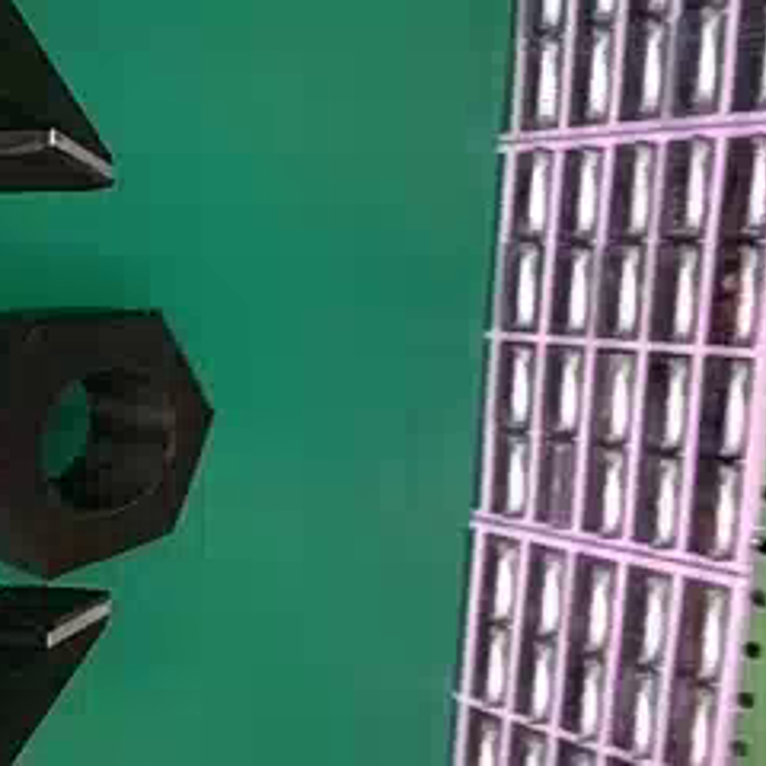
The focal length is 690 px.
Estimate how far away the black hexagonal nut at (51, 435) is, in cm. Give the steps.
Real size ~ 8.3 cm
Edge pixels: (51, 314), (51, 572)
Size in the image = 572 - 314 = 258 px
Distance = focal length * real size / size in the image = 690 * 8.3 / 258 = 22.2 cm
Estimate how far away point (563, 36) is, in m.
0.56
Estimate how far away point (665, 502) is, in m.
0.54
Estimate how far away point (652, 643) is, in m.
0.54
